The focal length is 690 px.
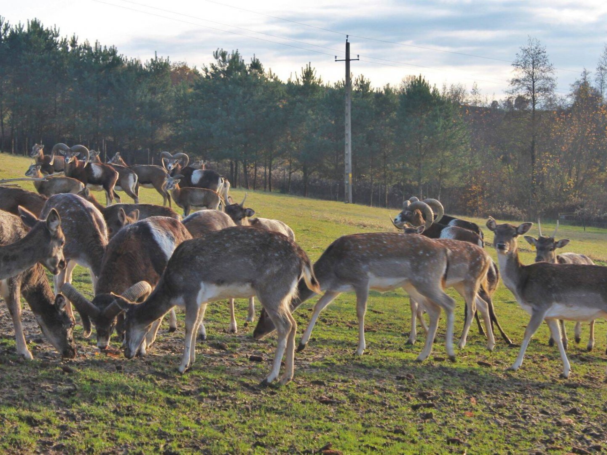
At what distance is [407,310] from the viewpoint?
14.2m

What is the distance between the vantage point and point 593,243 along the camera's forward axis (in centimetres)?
3744

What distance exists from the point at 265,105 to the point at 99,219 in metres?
45.3

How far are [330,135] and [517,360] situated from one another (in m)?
47.0

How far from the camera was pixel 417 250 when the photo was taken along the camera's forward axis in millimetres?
10195

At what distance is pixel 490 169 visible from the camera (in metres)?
68.1

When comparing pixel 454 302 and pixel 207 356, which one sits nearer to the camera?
pixel 207 356

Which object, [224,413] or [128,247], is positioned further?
[128,247]

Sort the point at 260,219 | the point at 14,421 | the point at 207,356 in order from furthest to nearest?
1. the point at 260,219
2. the point at 207,356
3. the point at 14,421

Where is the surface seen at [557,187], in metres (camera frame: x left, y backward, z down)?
(-21.89, -60.21, -3.43)

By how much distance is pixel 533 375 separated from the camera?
952cm

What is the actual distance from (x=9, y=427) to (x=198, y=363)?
8.99 ft

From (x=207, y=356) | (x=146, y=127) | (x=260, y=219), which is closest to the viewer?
(x=207, y=356)

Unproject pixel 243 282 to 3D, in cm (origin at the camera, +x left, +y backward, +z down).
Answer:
(67, -769, 61)

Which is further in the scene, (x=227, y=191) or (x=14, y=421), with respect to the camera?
(x=227, y=191)

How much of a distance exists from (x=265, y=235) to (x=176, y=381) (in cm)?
190

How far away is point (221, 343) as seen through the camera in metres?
9.21

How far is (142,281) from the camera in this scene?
8.40 meters

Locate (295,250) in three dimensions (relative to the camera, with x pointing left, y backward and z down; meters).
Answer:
(0.09, -7.91, 0.26)

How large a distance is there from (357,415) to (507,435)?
154 cm

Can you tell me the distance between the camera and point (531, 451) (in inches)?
264

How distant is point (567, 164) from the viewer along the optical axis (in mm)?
61998

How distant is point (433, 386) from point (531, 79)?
182ft
